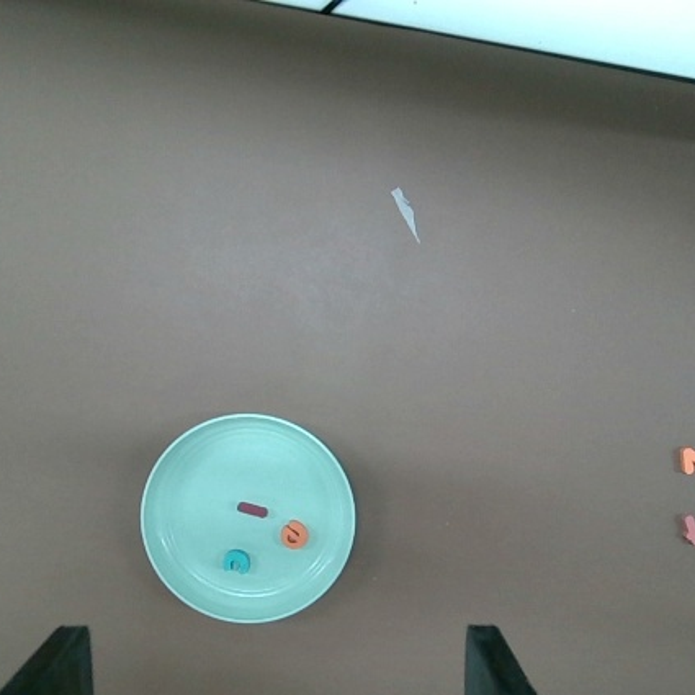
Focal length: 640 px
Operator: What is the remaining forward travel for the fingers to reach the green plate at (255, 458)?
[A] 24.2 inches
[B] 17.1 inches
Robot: [B]
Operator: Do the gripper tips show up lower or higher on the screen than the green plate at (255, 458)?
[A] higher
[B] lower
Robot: [B]
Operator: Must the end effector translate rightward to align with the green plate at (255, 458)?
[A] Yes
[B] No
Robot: [B]
